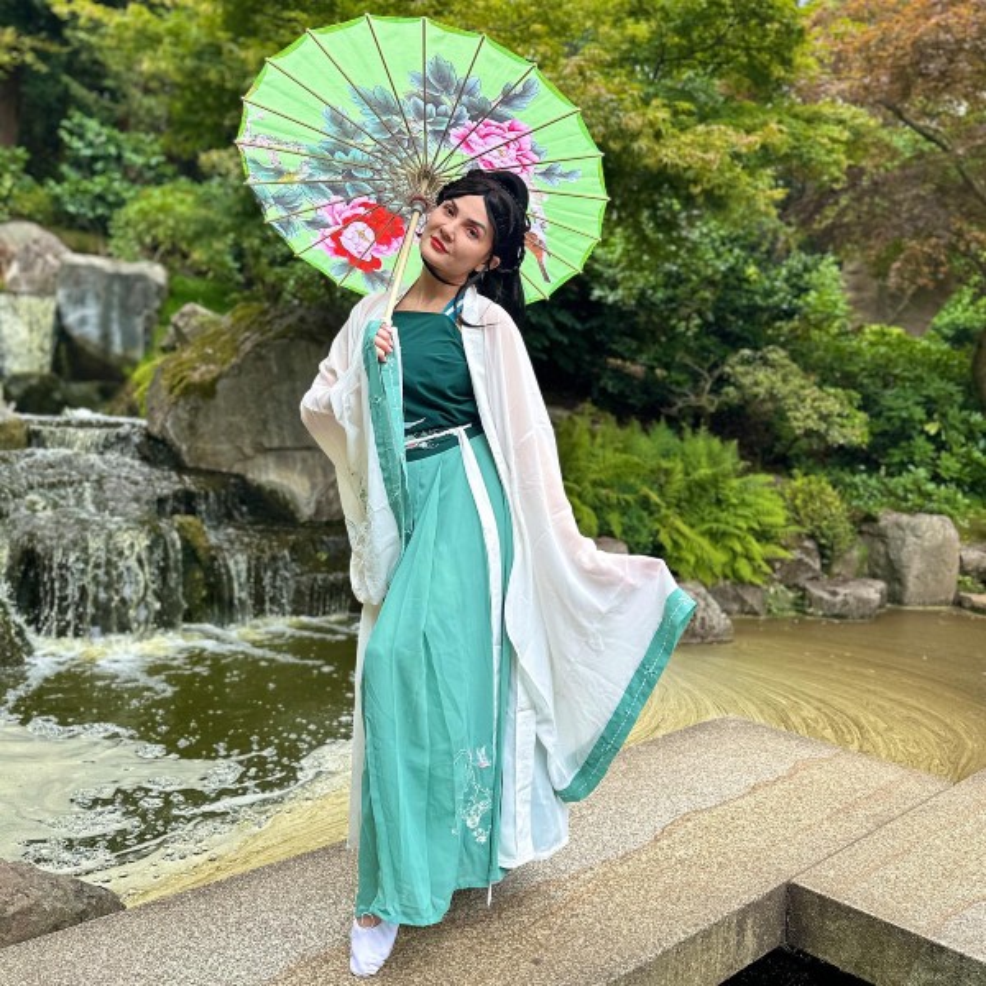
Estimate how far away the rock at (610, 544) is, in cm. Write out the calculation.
Edge pixels: (594, 542), (628, 547)
Physical span ≈ 26.7 cm
Span in the image = sqrt((628 - 594)^2 + (547 - 542)^2) = 34 px
Focal length ≈ 1010 px
Depth = focal length * physical span / span in the image = 1010 * 26.7 / 34 = 793.1 cm
